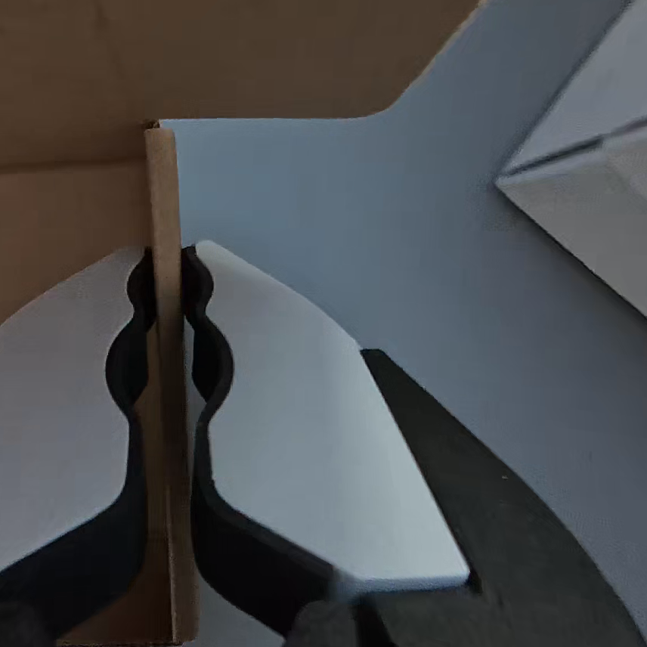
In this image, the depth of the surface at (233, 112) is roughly 98 mm.
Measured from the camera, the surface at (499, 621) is 69 mm away.
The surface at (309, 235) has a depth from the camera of 191 mm.
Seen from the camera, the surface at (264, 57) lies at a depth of 76 mm.
